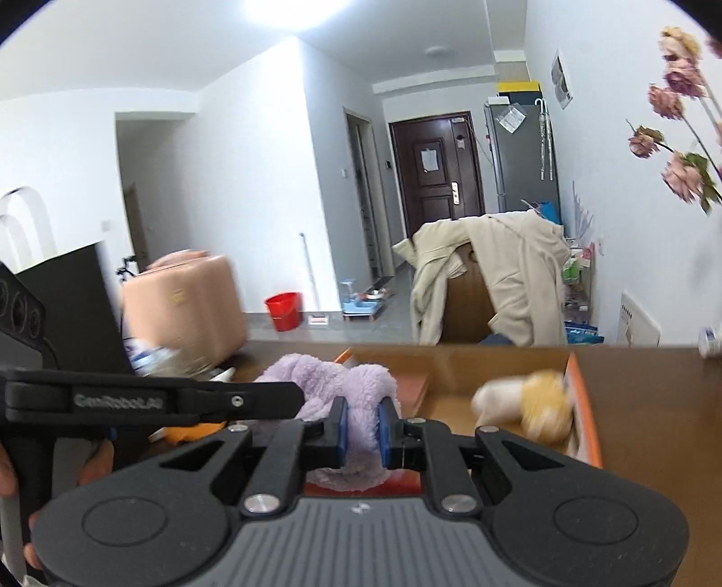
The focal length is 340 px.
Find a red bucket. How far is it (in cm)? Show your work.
Pixel: (284, 306)
Endpoints: (280, 293), (293, 328)
Span in pixels = √((293 − 280)² + (328 − 293)²) = 37 px
Physical span ≈ 35.8 cm
Distance = focal length × physical span / span in pixels = 340 × 35.8 / 37 = 329.0 cm
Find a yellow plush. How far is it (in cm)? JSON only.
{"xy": [545, 402], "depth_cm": 32.8}
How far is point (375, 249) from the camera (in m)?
3.916
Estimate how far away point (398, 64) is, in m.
3.059
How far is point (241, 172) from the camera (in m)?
2.831
